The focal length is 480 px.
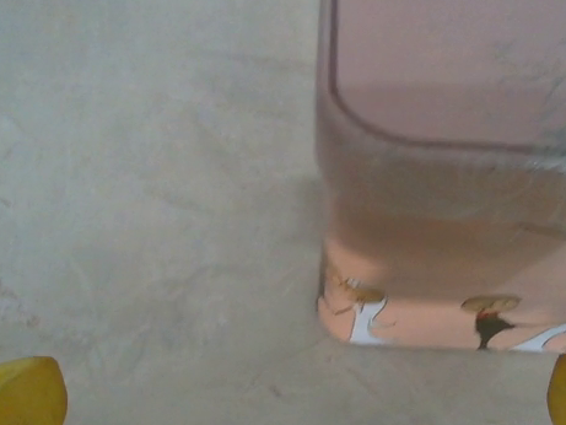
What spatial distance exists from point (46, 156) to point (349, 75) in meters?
0.146

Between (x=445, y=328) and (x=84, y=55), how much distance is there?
0.195 m

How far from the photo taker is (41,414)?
8.9 centimetres

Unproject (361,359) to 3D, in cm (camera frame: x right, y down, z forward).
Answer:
(2.3, 4.3, 14.0)

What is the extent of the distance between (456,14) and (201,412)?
11.7 cm

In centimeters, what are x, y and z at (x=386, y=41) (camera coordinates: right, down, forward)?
(1.9, -3.2, 8.8)

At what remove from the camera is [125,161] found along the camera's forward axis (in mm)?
185

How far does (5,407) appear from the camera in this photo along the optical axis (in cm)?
7.9

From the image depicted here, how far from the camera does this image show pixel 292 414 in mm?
132

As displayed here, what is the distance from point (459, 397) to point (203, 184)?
0.358ft

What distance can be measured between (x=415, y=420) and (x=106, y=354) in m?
0.090

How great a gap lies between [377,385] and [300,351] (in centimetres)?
2.4

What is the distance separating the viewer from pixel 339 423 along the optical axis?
13.1 cm

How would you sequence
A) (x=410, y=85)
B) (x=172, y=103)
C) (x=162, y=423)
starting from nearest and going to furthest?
(x=410, y=85)
(x=162, y=423)
(x=172, y=103)

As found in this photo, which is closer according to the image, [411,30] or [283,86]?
[411,30]

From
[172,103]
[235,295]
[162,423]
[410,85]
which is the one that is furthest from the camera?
[172,103]

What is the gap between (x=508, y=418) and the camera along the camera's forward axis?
13.0cm

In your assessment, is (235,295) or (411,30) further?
(235,295)

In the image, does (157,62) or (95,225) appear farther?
(157,62)

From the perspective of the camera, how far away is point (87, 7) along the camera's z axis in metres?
0.245

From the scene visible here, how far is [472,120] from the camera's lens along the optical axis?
0.077m

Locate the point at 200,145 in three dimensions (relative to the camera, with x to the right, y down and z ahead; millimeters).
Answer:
(-32, -26, 188)

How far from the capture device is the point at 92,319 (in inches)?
5.85
